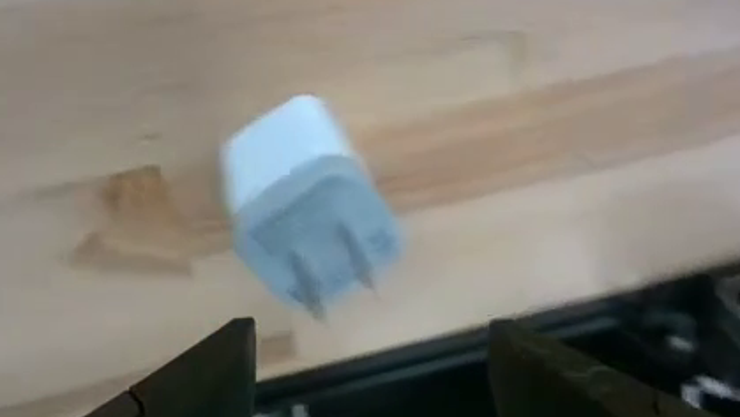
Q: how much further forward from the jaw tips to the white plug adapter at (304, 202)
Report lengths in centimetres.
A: Roughly 1.9 cm
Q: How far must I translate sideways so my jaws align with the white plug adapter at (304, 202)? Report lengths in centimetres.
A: Left by 1.4 cm
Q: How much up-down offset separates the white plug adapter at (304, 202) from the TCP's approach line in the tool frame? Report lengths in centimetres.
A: Up by 2.3 cm
